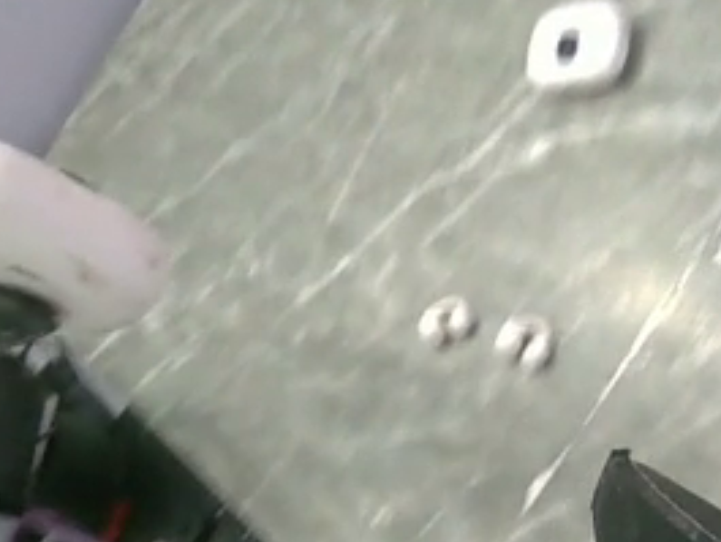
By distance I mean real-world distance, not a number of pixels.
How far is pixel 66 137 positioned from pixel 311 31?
232 millimetres

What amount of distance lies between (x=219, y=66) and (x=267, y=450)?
0.288 m

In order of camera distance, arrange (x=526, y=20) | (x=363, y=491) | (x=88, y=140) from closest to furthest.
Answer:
(x=363, y=491) → (x=526, y=20) → (x=88, y=140)

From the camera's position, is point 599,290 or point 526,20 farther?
point 526,20

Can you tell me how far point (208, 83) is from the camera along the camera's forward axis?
0.758 meters

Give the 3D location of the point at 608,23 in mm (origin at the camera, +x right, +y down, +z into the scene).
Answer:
(126, -126, 562)

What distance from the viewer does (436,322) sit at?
569 millimetres

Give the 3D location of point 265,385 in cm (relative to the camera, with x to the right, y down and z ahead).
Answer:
(-5.7, 6.8, 63.2)

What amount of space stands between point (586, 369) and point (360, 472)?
135 millimetres

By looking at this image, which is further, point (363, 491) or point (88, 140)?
point (88, 140)

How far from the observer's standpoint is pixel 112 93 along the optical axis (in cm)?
81.5

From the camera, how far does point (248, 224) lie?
686 mm

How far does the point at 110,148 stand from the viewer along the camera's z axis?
31.27 inches

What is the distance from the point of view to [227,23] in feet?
2.523

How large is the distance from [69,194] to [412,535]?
356mm

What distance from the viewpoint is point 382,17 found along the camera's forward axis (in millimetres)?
686

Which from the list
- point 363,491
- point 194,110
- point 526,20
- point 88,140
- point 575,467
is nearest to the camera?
point 575,467

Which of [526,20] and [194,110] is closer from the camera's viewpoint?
[526,20]

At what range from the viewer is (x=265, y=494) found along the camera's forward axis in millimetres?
603

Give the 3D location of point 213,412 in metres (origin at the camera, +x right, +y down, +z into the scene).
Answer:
(-0.090, 0.086, 0.646)

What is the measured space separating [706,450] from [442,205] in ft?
0.672

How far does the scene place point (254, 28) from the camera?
749 mm

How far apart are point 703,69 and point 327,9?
0.265m
